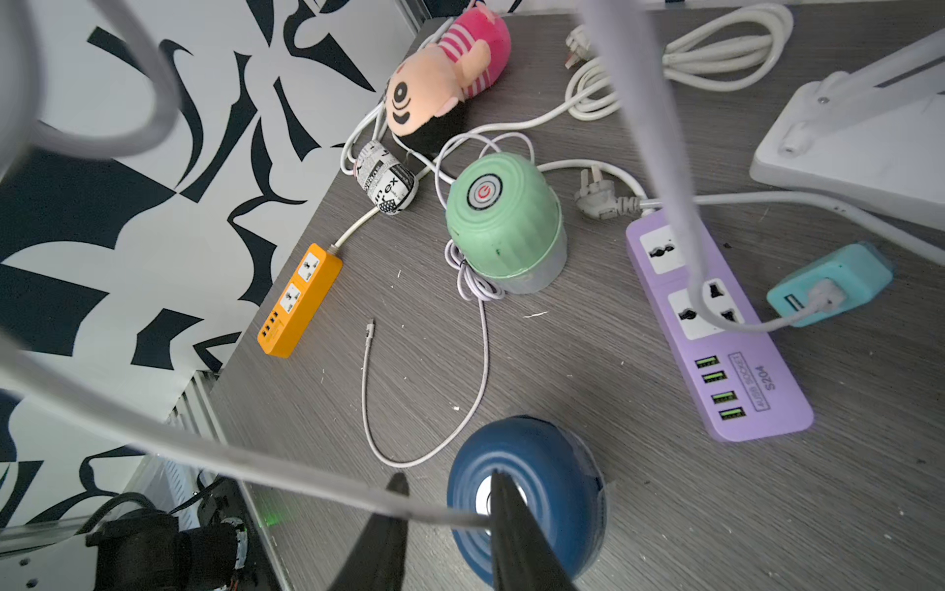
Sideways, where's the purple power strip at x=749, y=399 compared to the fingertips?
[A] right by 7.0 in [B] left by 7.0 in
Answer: [A]
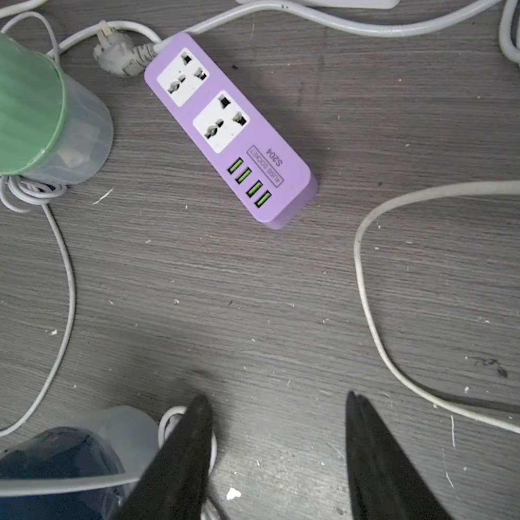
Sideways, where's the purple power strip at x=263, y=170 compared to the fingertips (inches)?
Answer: Left by 0.7 in
